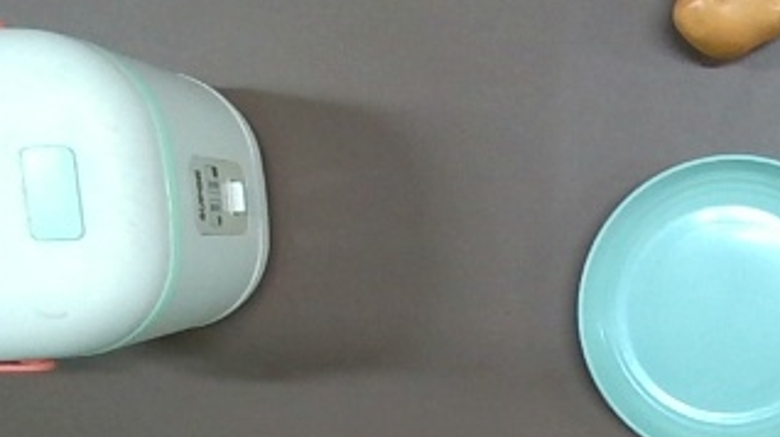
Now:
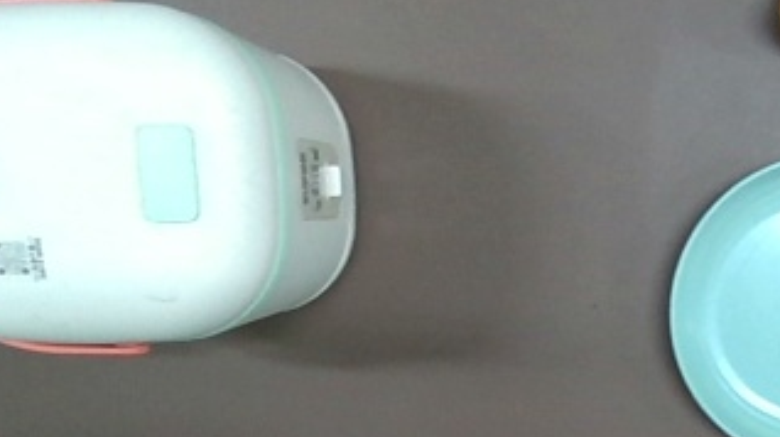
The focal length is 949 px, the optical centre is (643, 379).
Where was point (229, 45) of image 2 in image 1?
[111, 67]
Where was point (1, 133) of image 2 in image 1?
out of view
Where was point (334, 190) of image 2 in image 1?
[238, 205]
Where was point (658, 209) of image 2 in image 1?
[566, 216]
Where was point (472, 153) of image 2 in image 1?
[382, 166]
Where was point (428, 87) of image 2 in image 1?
[336, 103]
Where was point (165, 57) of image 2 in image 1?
[46, 81]
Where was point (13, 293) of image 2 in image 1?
out of view
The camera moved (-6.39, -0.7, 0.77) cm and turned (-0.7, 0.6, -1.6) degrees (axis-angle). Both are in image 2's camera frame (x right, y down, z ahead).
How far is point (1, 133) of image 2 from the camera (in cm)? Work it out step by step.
Match in image 1: out of view, so can't triangulate
Depth by eye ≈ 43.4 cm
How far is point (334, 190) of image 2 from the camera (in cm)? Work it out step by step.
Match in image 1: (238, 205)
Lens distortion: small
With the camera's turn undone = (238, 205) rotated by (0.7, -0.6, 1.6) degrees = (230, 181)
Parallax in x = 230 − 334 = -104 px
Pixels from centre = 230 − 643 = -413 px
Depth = (focal length × move right − pixels from centre × move ahead) ÷ parallax = (949 × (-6.39) − (-413) × 0.77) ÷ (-104) = (-6064.11 − (-318.01)) ÷ (-104) = -5746.1 ÷ (-104) = 55.3 cm
